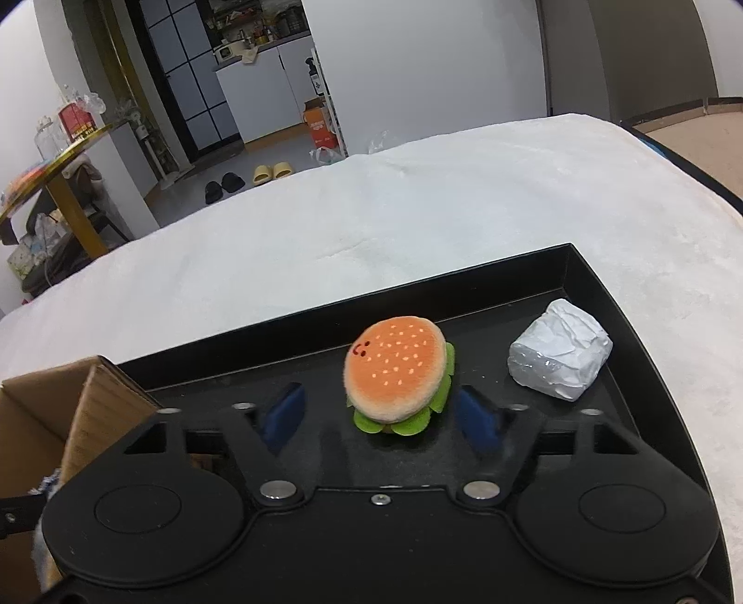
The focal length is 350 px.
To grasp the little burger toy at pixel (400, 372), what opening width is needed (metres)?
=> Around 0.050 meters, I'd say.
How far is the black tray at pixel (599, 288) from the little burger toy at pixel (400, 372) (metres)?
=> Best guess: 0.110 meters.
